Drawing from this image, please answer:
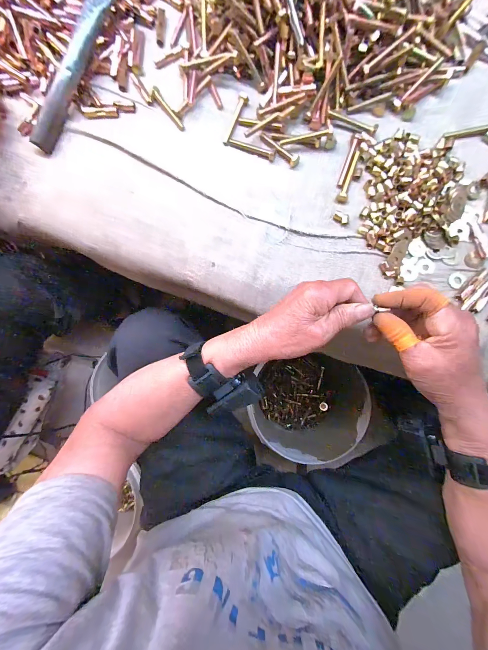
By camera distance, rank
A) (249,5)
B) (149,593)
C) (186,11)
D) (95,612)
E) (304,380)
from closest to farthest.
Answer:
(95,612), (149,593), (249,5), (186,11), (304,380)

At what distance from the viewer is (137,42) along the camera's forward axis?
359mm

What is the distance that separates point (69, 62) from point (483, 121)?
1.740 feet

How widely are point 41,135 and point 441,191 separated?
0.528m

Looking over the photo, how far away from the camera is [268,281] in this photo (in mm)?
330

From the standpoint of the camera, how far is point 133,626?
0.179 meters

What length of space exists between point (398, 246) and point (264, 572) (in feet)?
1.271

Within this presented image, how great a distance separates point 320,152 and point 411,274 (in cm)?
19.4

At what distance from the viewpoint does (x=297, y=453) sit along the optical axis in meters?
0.582

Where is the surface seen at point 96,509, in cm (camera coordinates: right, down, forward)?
(-12.6, 15.8, 22.4)

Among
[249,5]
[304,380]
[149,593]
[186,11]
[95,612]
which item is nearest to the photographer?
[95,612]

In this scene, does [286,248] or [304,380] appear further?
[304,380]

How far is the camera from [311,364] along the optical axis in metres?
0.749

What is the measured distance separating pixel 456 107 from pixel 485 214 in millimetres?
143

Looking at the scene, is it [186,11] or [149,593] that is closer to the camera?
[149,593]

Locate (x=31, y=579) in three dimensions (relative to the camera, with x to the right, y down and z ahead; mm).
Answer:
(-140, 168, 172)

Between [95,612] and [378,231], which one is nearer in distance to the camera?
[95,612]

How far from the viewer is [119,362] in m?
0.358

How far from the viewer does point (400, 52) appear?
297mm

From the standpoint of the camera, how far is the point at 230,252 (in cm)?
33.3

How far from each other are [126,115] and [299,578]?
618 millimetres

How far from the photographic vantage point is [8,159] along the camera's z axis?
36.2 cm

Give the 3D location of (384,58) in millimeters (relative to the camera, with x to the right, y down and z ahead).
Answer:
(164, -310, 304)
